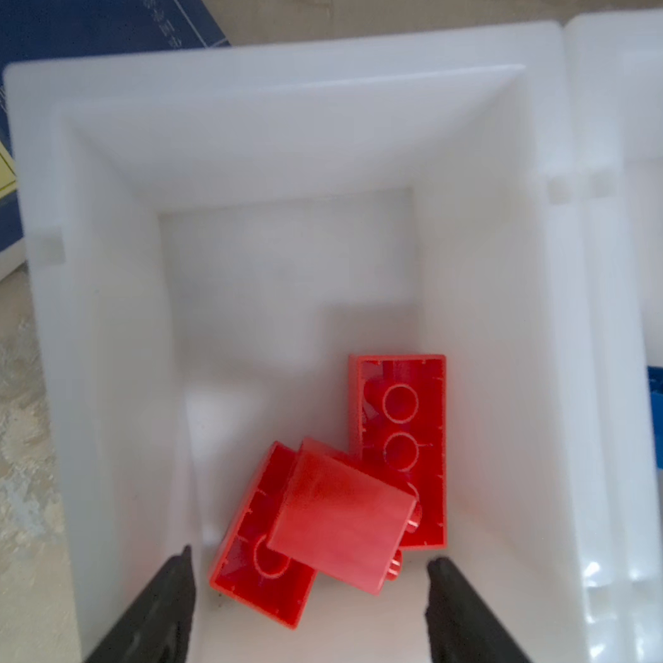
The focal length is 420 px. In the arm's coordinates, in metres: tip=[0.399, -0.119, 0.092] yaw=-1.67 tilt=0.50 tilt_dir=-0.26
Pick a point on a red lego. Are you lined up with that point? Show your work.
Red lego: at (344, 520)
Spot straight below the gripper: (301, 527)
Gap right in the image: about 0.013 m
Gap up in the image: about 0.002 m
Image right, in the arm's axes = (cos(yaw), sin(yaw)) = (cos(-1.67), sin(-1.67)) = (-0.099, -0.995)
Image up, in the arm's axes = (-sin(yaw), cos(yaw)) = (0.995, -0.099)
Move = gap right * image right + gap up * image up = 0.013 * (-0.099, -0.995) + 0.002 * (0.995, -0.099) = (0.001, -0.013) m
Goal = tip + move = (0.399, -0.119) + (0.001, -0.013) = (0.400, -0.132) m
Distance to move = sqrt(0.001^2 + (-0.013)^2) = 0.013 m
Lined up (within 0.02 m)? 0.013 < 0.02, so yes
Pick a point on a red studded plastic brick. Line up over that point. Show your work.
Red studded plastic brick: at (255, 576)
Spot straight below the gripper: (301, 527)
Gap right in the image: about -0.014 m
Gap up in the image: about -0.019 m
Image right, in the arm's axes = (cos(yaw), sin(yaw)) = (cos(-1.67), sin(-1.67)) = (-0.099, -0.995)
Image up, in the arm's axes = (-sin(yaw), cos(yaw)) = (0.995, -0.099)
Move = gap right * image right + gap up * image up = -0.014 * (-0.099, -0.995) + (-0.019) * (0.995, -0.099) = (-0.018, 0.016) m
Goal = tip + move = (0.399, -0.119) + (-0.018, 0.016) = (0.381, -0.103) m
Distance to move = sqrt((-0.018)^2 + 0.016^2) = 0.024 m
Lined up already (within 0.02 m)? 0.024 >= 0.02, so no
